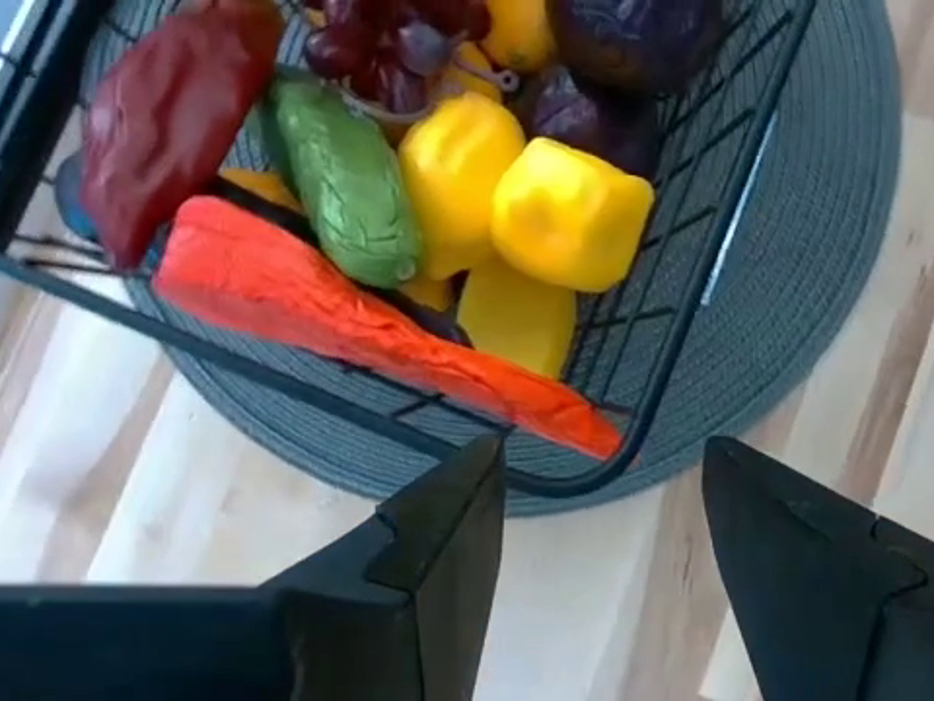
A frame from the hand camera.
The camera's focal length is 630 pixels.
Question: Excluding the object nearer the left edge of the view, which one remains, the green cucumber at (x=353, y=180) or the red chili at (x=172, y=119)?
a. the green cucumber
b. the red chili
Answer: a

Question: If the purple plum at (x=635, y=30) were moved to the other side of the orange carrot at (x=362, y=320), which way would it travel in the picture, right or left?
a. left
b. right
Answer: a

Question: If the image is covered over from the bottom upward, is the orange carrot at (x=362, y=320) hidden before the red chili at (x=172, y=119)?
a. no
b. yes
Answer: b

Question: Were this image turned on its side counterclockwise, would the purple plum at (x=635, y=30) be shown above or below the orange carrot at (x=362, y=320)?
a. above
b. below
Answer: a

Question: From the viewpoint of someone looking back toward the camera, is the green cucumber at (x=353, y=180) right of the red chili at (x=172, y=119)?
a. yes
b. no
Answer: b

